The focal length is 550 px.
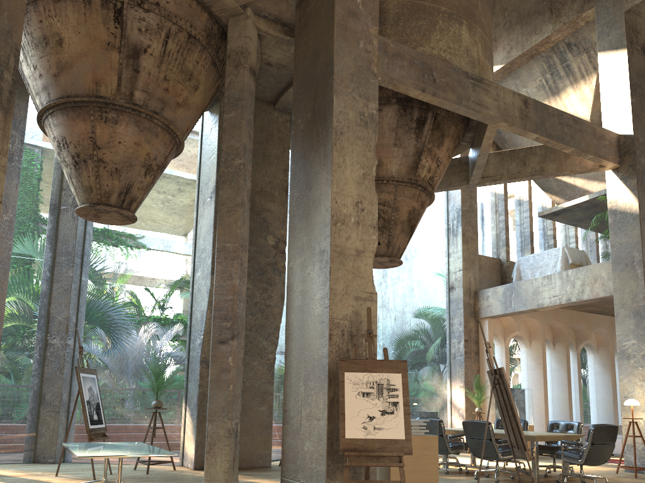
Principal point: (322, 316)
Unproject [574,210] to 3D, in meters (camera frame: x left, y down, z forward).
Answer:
(-6.49, -2.72, 14.27)

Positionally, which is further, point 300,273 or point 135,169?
point 135,169

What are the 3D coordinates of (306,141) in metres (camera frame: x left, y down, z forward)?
(0.20, -2.16, 6.83)

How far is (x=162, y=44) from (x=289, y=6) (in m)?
1.81

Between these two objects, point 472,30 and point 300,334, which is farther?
point 472,30

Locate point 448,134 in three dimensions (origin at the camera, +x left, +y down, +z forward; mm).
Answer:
(-2187, -3172, 9633)

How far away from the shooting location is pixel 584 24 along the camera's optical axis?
12.0m

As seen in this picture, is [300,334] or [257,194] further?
[257,194]

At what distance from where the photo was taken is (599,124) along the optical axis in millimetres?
13180

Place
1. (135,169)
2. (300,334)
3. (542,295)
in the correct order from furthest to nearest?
(542,295), (135,169), (300,334)

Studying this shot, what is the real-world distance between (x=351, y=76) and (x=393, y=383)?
3.63m

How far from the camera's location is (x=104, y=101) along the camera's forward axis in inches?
281

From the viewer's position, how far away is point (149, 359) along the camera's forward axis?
1574 inches

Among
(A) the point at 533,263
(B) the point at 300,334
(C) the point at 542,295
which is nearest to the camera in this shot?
(B) the point at 300,334

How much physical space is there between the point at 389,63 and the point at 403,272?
5036 cm

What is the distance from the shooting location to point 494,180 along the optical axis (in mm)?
11397

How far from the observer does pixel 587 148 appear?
33.1ft

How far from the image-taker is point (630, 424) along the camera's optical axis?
9498 millimetres

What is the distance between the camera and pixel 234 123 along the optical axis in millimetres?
7345

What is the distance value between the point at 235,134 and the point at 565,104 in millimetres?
9509

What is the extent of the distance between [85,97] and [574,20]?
408 inches

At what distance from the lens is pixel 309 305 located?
6.33 metres

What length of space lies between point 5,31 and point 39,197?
1730 inches
